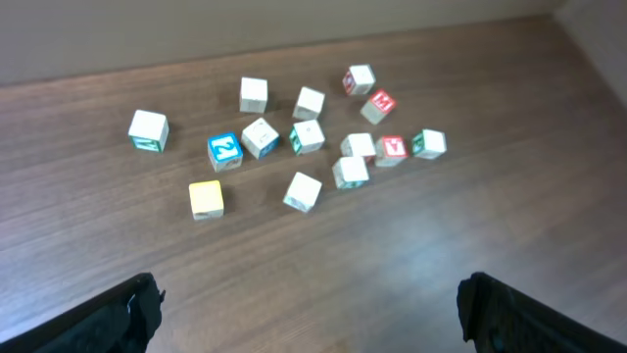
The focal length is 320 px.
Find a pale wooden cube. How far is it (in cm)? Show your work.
Location: (149, 128)
Endpoints: (145, 149), (152, 112)
Span in pixels = sqrt((152 - 145)^2 + (149 - 112)^2) = 38 px
True span ≈ 4.1 cm
Distance from the camera = focal length * true span / span in pixels = 320 * 4.1 / 38 = 34.5 cm
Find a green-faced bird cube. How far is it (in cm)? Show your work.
Location: (429, 140)
Endpoints: (429, 129), (429, 159)
Span in pixels = 159 - 129 = 30 px
True span ≈ 4.0 cm
Distance from the camera = focal length * true span / span in pixels = 320 * 4.0 / 30 = 42.7 cm
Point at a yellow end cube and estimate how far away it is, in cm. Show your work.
Location: (206, 191)
Endpoints: (204, 181), (209, 217)
Span in pixels = sqrt((209 - 204)^2 + (217 - 181)^2) = 36 px
True span ≈ 3.7 cm
Distance from the camera = focal length * true span / span in pixels = 320 * 3.7 / 36 = 32.9 cm
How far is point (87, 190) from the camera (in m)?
0.313
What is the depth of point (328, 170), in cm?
39.8
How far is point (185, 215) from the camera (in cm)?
33.0
